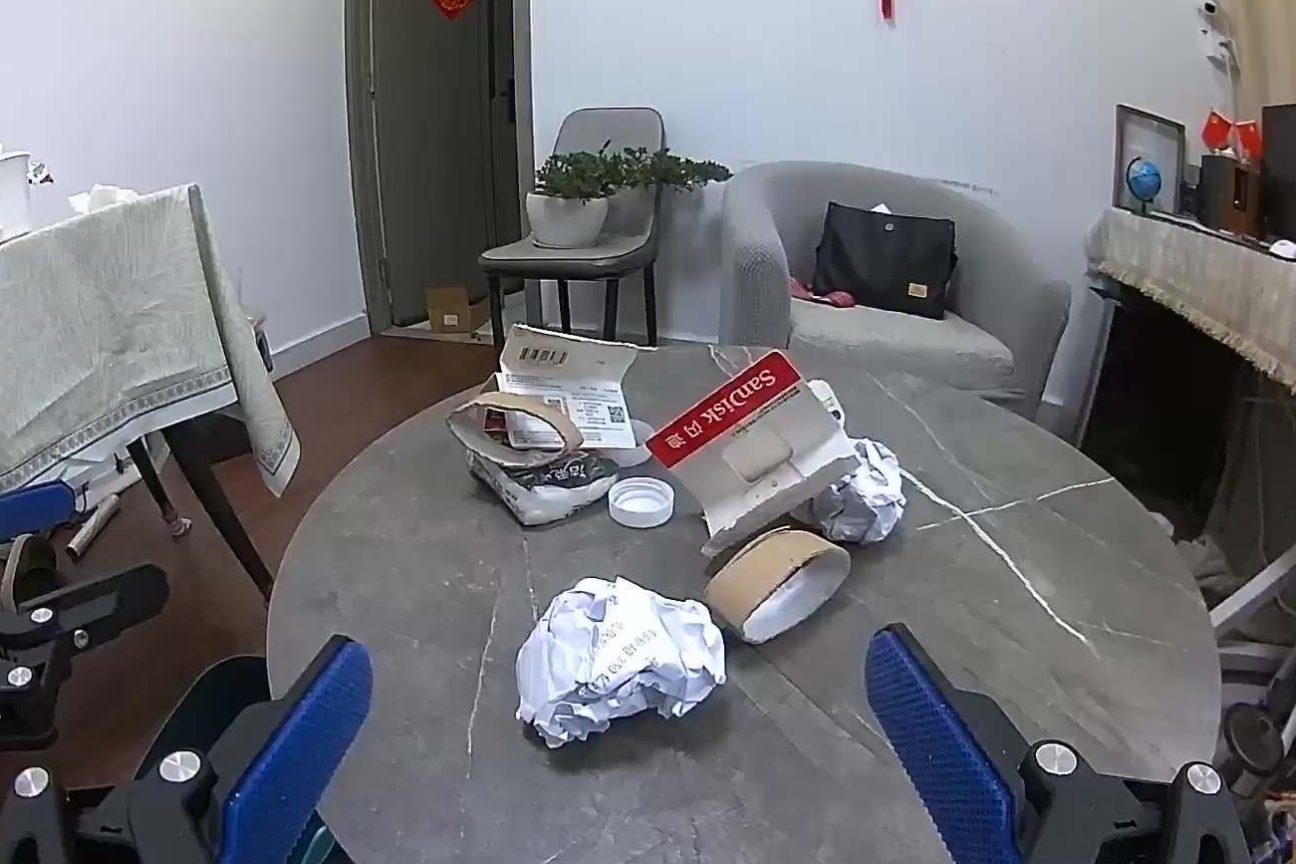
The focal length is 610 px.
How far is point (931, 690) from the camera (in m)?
0.086
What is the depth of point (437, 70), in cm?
221.3
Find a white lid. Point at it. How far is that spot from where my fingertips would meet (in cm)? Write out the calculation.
Where the fingertips would meet: at (621, 625), depth ≈ 12.9 cm
White lid: at (638, 501), depth ≈ 29.3 cm
Forward = object depth - fingertip depth = 29.3 - 12.9 = 16.4 cm
Right of the fingertips ≈ 0.9 cm
Down from the fingertips ≈ -1.5 cm
Distance = √(forward² + right² + down²) = √(16.4² + 0.9² + (-1.5)²) = 16.5 cm
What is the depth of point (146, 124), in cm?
127.1
